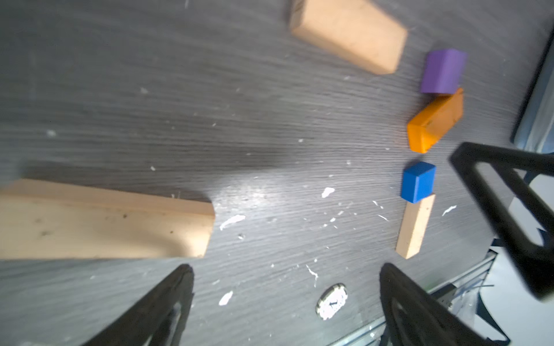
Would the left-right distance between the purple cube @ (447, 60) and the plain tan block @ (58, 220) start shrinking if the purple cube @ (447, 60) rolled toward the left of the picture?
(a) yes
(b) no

(a)

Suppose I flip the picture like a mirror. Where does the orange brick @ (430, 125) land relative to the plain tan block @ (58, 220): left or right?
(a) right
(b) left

(b)

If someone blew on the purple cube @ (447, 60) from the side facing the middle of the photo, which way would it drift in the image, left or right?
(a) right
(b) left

(a)

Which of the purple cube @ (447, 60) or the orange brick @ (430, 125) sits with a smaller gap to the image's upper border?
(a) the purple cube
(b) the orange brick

(a)

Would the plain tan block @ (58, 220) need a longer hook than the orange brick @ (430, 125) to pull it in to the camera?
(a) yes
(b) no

(b)

